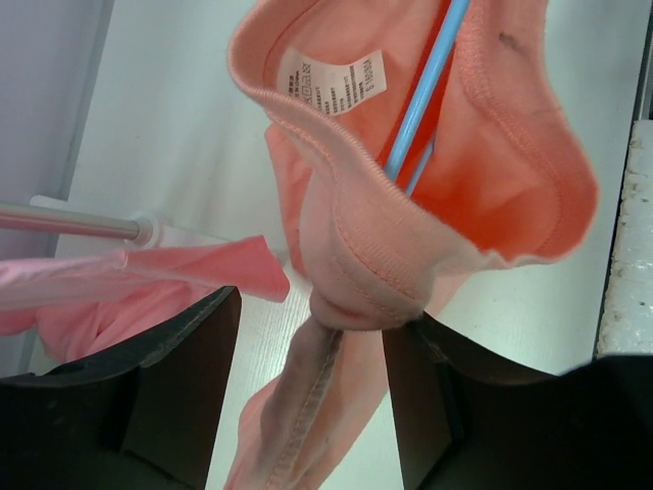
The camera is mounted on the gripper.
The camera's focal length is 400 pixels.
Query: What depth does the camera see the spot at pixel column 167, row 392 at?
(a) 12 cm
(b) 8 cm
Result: b
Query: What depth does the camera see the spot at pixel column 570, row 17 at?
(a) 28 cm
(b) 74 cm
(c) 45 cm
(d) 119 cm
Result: c
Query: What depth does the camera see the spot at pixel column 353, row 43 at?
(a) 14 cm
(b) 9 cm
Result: a
